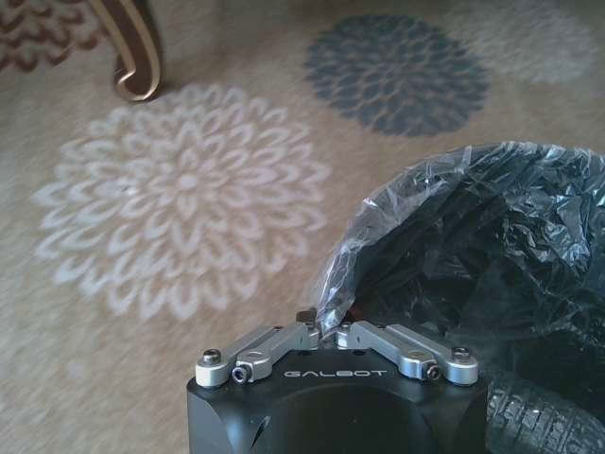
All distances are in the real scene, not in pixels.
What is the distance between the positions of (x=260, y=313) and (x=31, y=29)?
755 millimetres

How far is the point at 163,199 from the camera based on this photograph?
0.574 m

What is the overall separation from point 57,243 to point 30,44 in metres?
0.468

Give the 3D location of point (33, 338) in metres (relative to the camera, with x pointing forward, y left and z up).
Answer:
(0.465, 0.341, -0.133)

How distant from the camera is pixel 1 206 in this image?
551 mm

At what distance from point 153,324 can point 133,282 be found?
69 millimetres

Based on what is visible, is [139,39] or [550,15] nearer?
[139,39]

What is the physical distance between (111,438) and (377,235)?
1.379 ft

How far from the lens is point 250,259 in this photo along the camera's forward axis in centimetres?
53.4

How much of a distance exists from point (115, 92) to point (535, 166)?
70.8cm

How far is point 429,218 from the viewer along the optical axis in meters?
0.206

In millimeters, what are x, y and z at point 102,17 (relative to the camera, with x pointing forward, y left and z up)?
(538, 294, 313)

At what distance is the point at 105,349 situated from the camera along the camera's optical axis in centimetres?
46.4

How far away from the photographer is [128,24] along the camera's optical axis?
0.550 m

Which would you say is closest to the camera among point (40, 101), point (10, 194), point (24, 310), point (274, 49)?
point (24, 310)

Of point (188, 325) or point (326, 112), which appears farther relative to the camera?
point (326, 112)

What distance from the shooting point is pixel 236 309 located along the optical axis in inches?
19.60

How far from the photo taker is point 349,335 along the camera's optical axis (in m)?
0.164

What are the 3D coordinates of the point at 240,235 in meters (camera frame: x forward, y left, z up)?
(0.552, 0.094, -0.004)

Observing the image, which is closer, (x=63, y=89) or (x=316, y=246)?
(x=316, y=246)

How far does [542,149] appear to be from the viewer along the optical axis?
7.75 inches

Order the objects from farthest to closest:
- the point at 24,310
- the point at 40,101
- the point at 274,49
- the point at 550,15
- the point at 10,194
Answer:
the point at 550,15 > the point at 274,49 > the point at 40,101 > the point at 10,194 > the point at 24,310

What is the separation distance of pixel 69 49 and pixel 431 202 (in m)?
0.824
